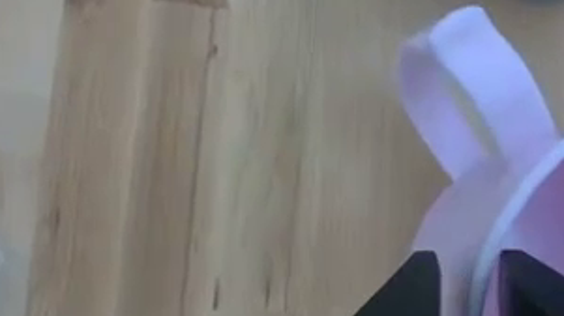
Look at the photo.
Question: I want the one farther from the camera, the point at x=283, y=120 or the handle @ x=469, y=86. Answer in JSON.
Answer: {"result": "point at x=283, y=120"}

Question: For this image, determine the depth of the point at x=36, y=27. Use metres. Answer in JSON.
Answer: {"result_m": 0.352}

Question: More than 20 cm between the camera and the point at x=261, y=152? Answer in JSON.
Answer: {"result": true}

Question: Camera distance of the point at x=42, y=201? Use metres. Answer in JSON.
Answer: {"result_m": 0.342}

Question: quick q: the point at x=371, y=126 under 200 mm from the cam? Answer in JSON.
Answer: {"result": false}

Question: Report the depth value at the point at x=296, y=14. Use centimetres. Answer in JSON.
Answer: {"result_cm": 34.6}

